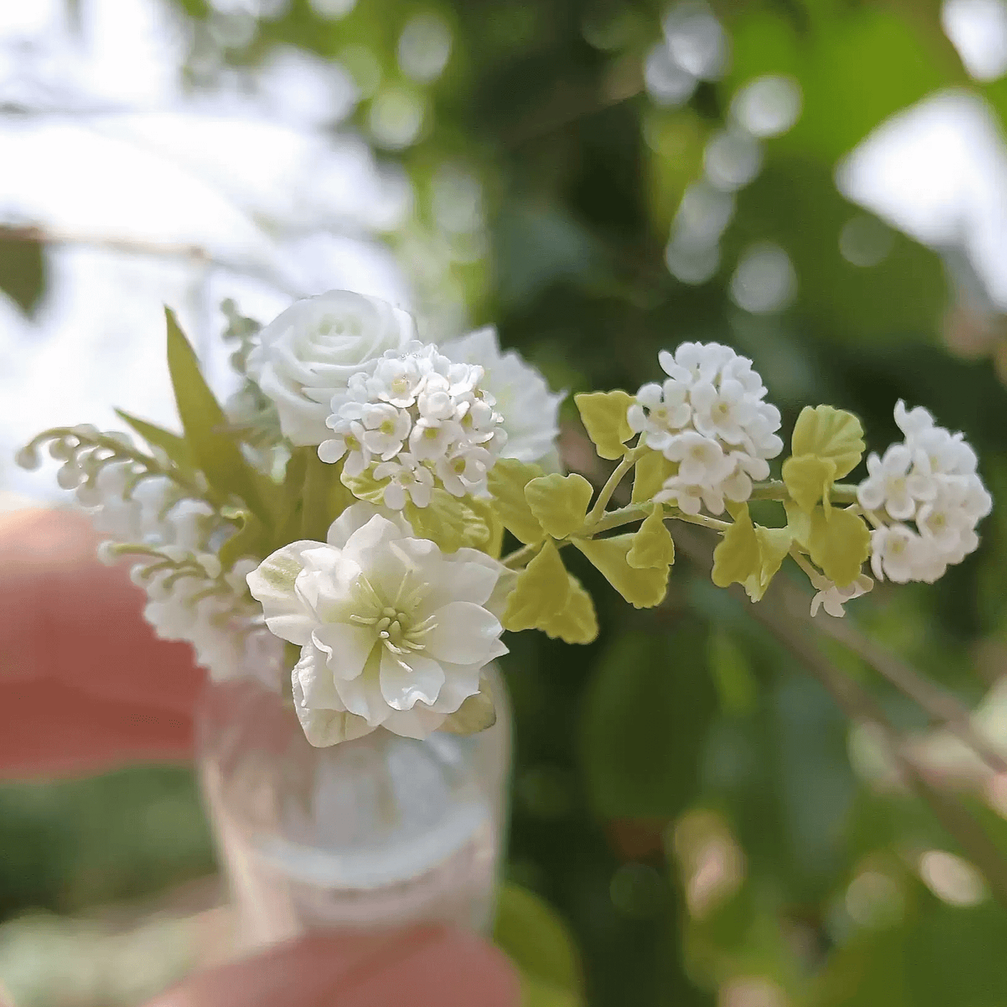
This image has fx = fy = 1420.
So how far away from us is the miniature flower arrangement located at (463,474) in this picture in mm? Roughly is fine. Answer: 68
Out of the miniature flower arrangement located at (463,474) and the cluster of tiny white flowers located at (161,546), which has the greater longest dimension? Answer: miniature flower arrangement
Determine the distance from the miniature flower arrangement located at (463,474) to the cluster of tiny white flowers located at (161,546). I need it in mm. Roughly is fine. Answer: 23
